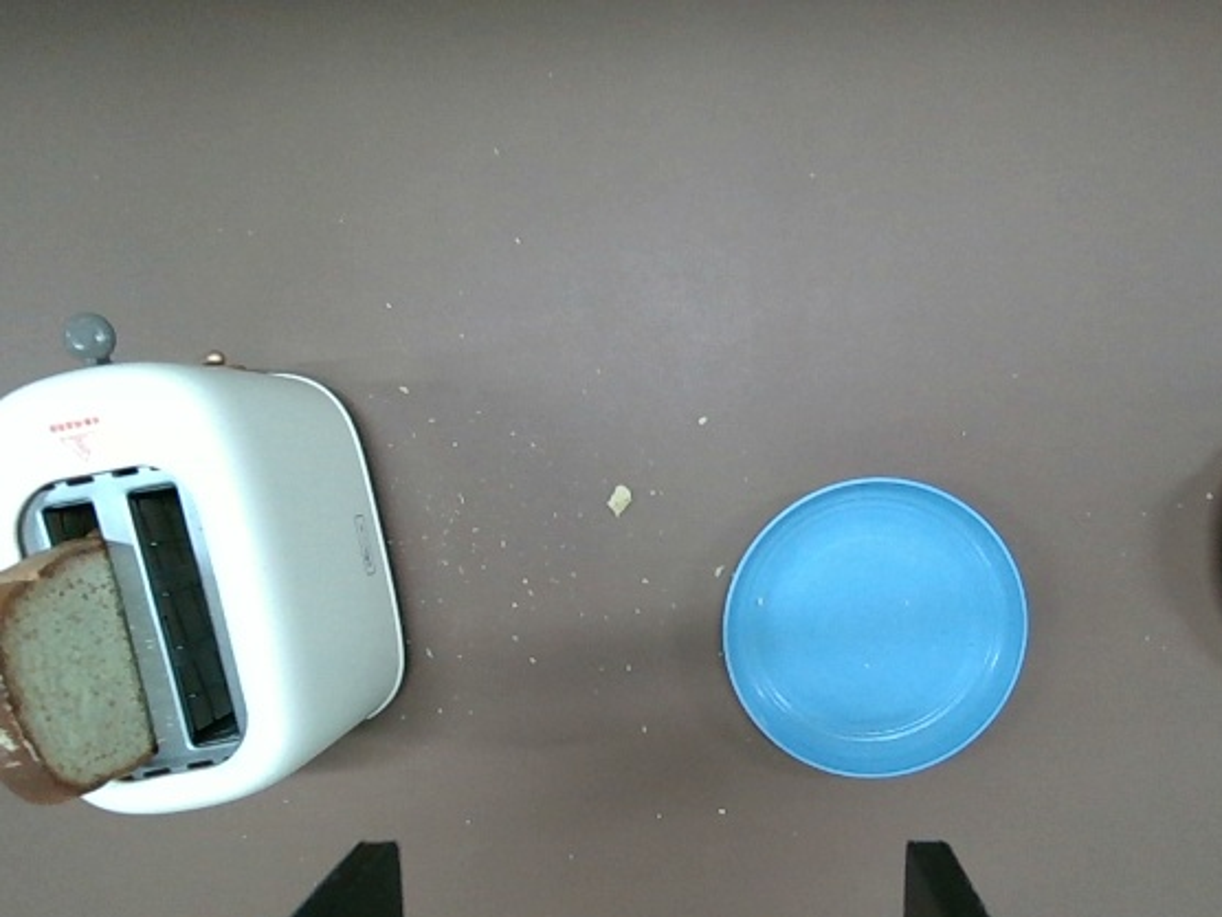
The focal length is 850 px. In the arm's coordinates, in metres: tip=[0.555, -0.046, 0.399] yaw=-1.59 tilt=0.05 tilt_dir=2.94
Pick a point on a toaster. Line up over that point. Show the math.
Toaster: pixel (223, 482)
Going straight down, the gripper lands at: (700, 547)
Error right in the picture ≈ -0.222 m
Error up in the picture ≈ 0.060 m
Picture right, in the arm's axes = (cos(yaw), sin(yaw)) = (cos(-1.59), sin(-1.59)) = (-0.019, -1.000)
Picture up, in the arm's axes = (-sin(yaw), cos(yaw)) = (1.000, -0.019)
Move = error right × picture right + error up × picture up = -0.222 × (-0.019, -1.000) + 0.060 × (1.000, -0.019) = (0.064, 0.221) m
Target = tip + move = (0.555, -0.046) + (0.064, 0.221) = (0.619, 0.175) m
Length of the move = √(0.064² + 0.221²) = 0.230 m
Lined up to begin with (within 0.02 m)? 0.230 ≥ 0.02, so no
